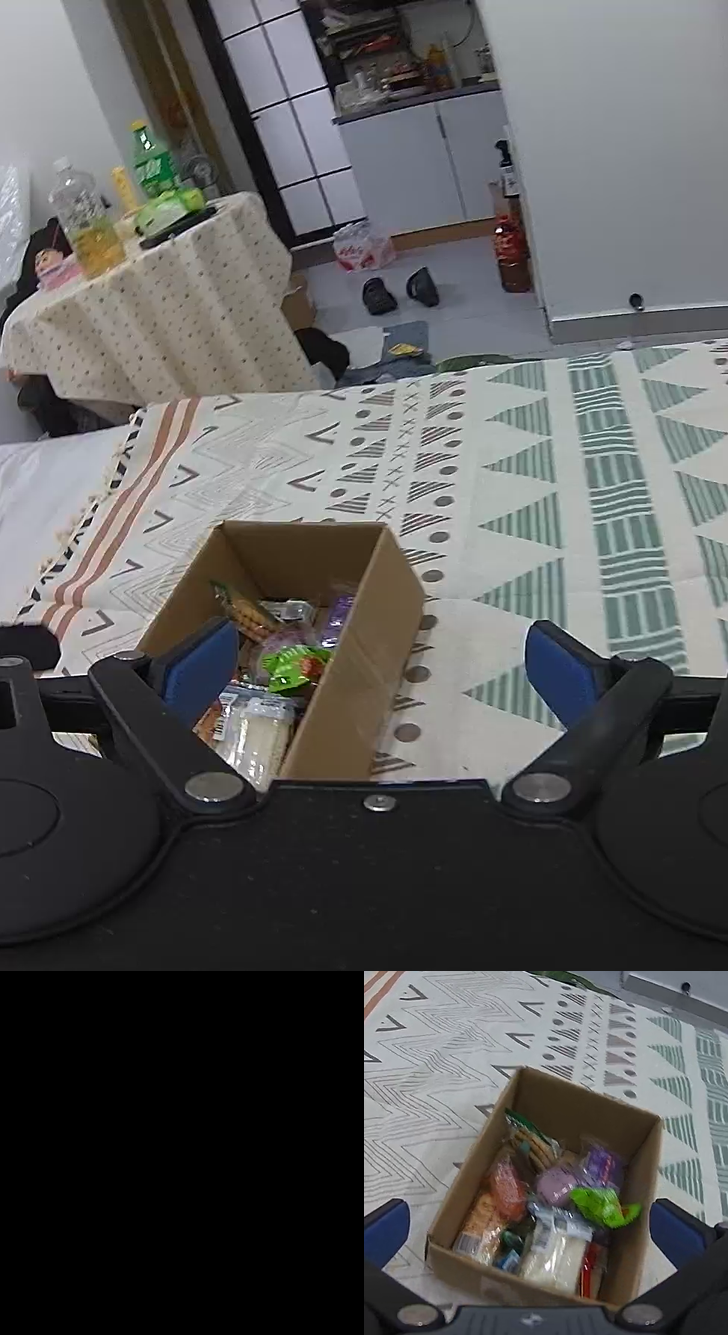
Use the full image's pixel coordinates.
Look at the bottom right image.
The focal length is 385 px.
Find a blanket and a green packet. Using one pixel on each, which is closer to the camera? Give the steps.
Blanket: pixel (371, 1087), depth ≈ 45.1 cm
Green packet: pixel (603, 1202), depth ≈ 29.8 cm
Comparison: 29.8 < 45.1
Closer to the camera: green packet
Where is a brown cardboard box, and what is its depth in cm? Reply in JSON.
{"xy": [644, 1179], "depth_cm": 33.7}
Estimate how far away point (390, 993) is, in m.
0.582
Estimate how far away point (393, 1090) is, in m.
0.454
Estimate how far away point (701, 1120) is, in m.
0.527
